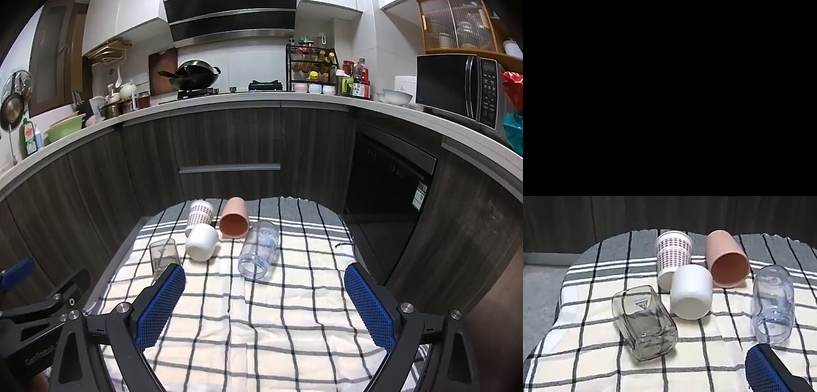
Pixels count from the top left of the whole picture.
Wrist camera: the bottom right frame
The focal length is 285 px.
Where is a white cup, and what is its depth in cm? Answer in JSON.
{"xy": [692, 292], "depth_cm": 39.9}
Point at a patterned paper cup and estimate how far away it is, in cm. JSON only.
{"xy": [672, 253], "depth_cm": 48.2}
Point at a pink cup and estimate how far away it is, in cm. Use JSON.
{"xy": [727, 257], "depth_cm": 48.2}
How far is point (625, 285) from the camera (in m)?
0.509
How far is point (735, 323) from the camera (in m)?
0.415
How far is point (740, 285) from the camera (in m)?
0.491
